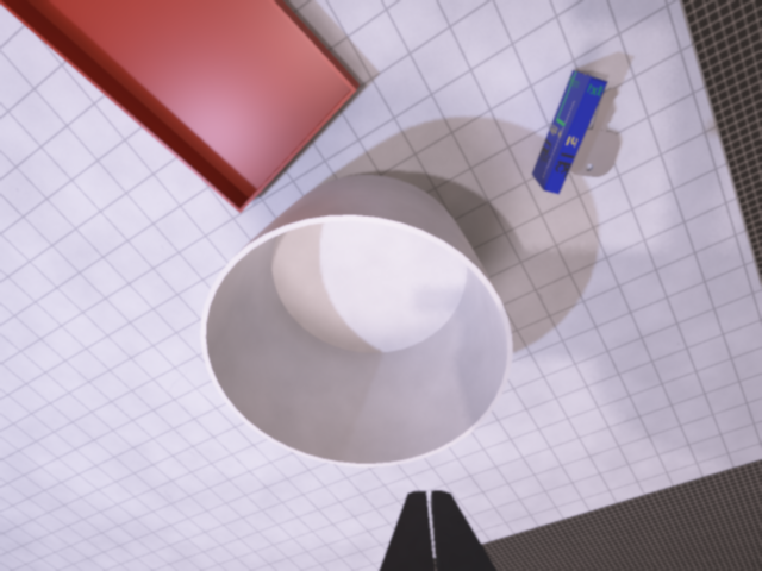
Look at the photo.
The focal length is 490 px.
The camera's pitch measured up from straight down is 30°.
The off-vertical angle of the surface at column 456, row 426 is 5°.
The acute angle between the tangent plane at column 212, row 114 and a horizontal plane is 0°.
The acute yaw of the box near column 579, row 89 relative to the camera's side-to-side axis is 77°.
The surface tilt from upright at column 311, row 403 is 7°.
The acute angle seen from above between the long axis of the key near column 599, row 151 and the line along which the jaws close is 84°.
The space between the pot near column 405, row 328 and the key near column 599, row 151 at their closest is 0.067 m.
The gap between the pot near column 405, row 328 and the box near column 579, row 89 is 0.045 m.
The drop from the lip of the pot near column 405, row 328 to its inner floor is 0.084 m.
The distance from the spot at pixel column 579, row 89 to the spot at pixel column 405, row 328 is 0.170 m.
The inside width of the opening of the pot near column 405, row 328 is 0.140 m.
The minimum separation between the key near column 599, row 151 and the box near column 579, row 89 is 0.006 m.
